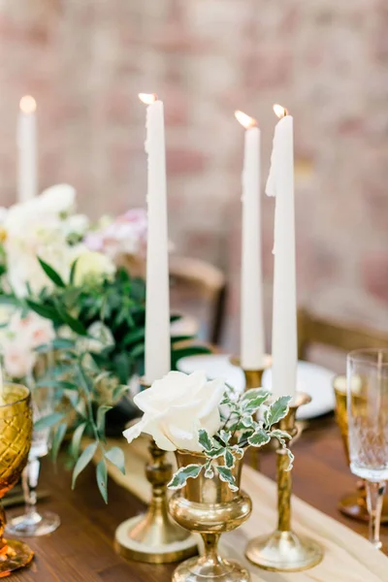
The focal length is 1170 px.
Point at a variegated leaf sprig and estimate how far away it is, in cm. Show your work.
Position in the image: (238, 436)
Edge pixels: (170, 488), (288, 396)
Size in pixels = √((288 − 170)² + (488 − 396)²) = 150 px
Real size ≈ 12.2 cm
Depth = focal length × real size ÷ size in pixels = 1170 × 12.2 ÷ 150 = 95.2 cm
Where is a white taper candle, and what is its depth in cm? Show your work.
Position in the image: (283, 257)
Edge pixels: (283, 109), (286, 394)
Size in pixels = √((286 − 283)² + (394 − 109)²) = 285 px
Real size ≈ 24.9 cm
Depth = focal length × real size ÷ size in pixels = 1170 × 24.9 ÷ 285 = 102.2 cm
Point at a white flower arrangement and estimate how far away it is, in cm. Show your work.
Position in the image: (209, 422)
Edge pixels: (143, 416), (288, 436)
Size in pixels = √((288 − 143)² + (436 − 416)²) = 146 px
Real size ≈ 11.9 cm
Depth = focal length × real size ÷ size in pixels = 1170 × 11.9 ÷ 146 = 95.4 cm
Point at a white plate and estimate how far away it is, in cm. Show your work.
Position in the image: (305, 379)
Edge pixels: (180, 360), (332, 393)
Size in pixels = √((332 − 180)² + (393 − 360)²) = 156 px
Real size ≈ 20.7 cm
Depth = focal length × real size ÷ size in pixels = 1170 × 20.7 ÷ 156 = 155.2 cm
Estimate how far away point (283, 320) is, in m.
1.030
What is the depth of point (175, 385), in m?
0.964
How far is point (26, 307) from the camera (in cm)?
125.3
